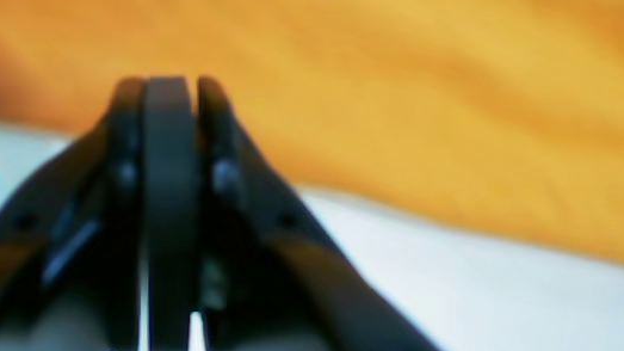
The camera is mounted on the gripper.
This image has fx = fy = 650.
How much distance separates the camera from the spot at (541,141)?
Approx. 22.7 centimeters.
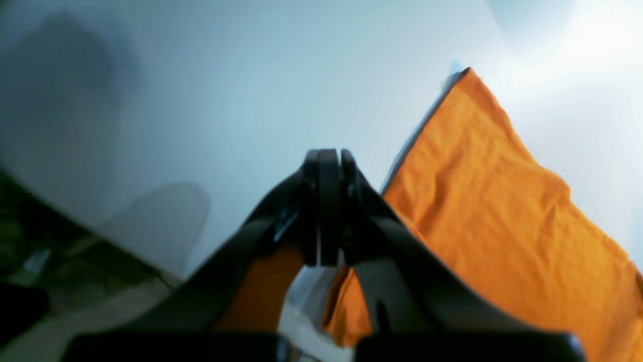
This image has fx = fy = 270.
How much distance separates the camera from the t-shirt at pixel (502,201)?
Approx. 28.4 centimeters.
